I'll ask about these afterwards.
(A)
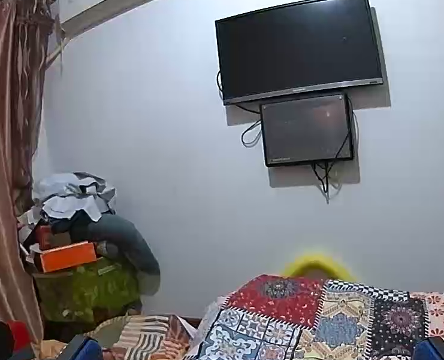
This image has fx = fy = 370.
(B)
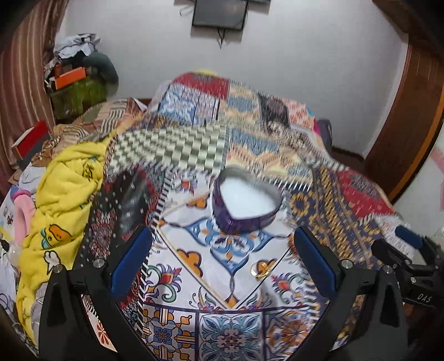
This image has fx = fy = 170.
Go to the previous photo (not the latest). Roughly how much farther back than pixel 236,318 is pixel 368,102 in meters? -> about 0.62 meters
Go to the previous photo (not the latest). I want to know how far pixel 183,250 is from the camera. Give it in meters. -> about 1.91 meters
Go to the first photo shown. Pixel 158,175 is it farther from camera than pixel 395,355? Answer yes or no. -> yes
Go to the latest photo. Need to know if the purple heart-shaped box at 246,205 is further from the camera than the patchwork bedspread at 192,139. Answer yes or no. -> no
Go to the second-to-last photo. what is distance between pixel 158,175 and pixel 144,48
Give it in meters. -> about 0.72 meters
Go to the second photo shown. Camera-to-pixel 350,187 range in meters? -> about 0.31 meters
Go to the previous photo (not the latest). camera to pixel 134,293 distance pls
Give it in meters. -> about 1.96 meters
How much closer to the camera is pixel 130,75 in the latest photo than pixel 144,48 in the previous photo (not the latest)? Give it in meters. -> 0.77 meters
